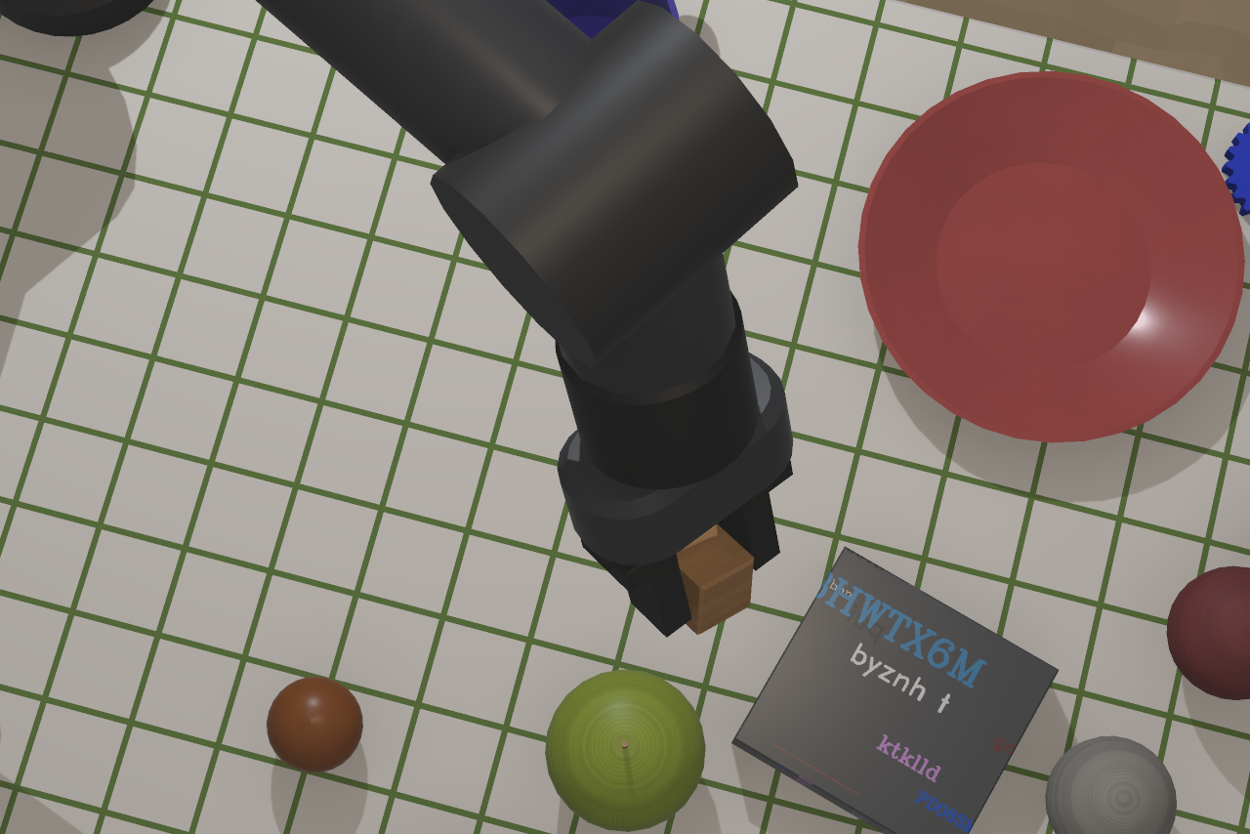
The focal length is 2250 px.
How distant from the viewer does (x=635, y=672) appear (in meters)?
0.992

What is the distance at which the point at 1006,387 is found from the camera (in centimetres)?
105.0

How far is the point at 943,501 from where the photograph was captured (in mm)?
1049

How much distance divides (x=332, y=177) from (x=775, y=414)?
339 mm

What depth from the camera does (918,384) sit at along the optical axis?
103.6 cm

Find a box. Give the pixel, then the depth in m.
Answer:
[895,704], 1.000 m

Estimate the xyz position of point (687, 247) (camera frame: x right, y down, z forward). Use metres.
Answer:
(0.020, -0.054, 0.717)

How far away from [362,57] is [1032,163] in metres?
0.451

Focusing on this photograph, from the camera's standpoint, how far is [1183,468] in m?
1.052

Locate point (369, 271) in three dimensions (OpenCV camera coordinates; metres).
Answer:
(-0.122, -0.069, 1.075)

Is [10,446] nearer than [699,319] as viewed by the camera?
No

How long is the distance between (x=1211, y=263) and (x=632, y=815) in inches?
14.74

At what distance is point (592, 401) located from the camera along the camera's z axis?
785 mm

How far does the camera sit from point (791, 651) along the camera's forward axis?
100.5 cm

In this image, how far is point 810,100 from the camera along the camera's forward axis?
109.1 centimetres

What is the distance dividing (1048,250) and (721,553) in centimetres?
26.9

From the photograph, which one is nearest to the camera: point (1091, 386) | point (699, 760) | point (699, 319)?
point (699, 319)

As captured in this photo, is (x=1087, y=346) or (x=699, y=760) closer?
(x=699, y=760)

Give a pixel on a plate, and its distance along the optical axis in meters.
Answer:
(1051, 257), 1.069 meters
